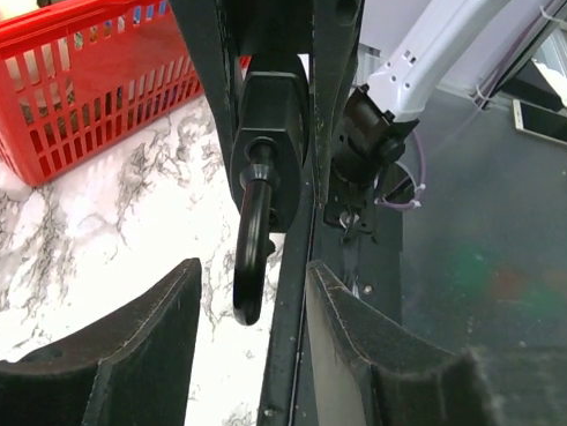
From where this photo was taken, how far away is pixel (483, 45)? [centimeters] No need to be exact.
Pixel (483, 45) lies at roughly 78 centimeters from the camera.
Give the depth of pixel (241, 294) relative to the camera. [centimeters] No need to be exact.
From the lens, pixel (241, 294) is about 13 centimeters away.
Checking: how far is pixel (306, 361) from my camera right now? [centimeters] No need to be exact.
The z-distance from the camera to pixel (306, 361) is 50 centimeters.
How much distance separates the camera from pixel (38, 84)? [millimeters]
Measured from the camera, pixel (38, 84) is 388 millimeters away.
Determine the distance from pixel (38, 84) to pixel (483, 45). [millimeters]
The Euclidean distance from pixel (38, 84) to pixel (483, 45) measures 706 millimeters.
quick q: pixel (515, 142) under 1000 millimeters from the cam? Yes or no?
Yes.
